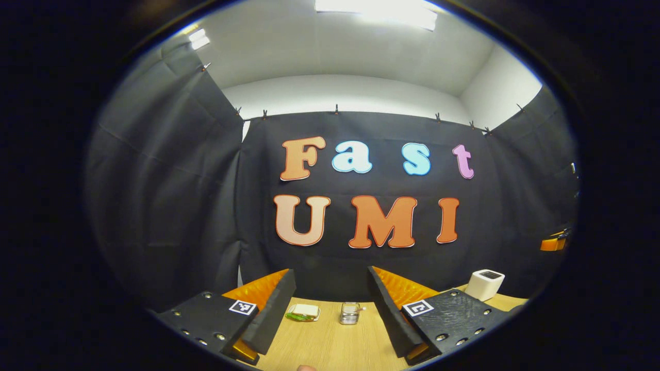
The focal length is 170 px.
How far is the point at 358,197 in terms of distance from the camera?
866 mm

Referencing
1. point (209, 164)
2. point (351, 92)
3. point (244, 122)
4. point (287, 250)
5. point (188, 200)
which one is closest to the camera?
point (188, 200)

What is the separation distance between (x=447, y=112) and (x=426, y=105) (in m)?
0.34

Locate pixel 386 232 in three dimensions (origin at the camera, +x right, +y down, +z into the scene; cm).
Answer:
(31.2, 26.9, 82.3)

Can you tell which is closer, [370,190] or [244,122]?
[370,190]

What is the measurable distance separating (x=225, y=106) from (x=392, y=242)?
141.7cm

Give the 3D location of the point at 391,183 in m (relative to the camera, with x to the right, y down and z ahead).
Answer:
(0.345, -0.028, 0.865)

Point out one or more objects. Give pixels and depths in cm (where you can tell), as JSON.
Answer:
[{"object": "small wire basket", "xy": [349, 313]}, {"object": "sandwich", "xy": [304, 312], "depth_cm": 50.6}]

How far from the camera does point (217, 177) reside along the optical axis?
0.78 metres

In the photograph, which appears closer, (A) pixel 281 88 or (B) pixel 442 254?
(B) pixel 442 254

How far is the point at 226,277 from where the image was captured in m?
0.62

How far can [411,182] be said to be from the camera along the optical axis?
2.799ft

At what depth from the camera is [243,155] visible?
98.2 cm

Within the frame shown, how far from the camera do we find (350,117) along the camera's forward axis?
98.1 cm

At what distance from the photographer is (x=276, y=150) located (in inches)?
38.48

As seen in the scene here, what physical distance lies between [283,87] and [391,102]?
4.478ft

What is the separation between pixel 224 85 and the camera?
173.4 centimetres

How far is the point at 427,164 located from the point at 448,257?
0.68m
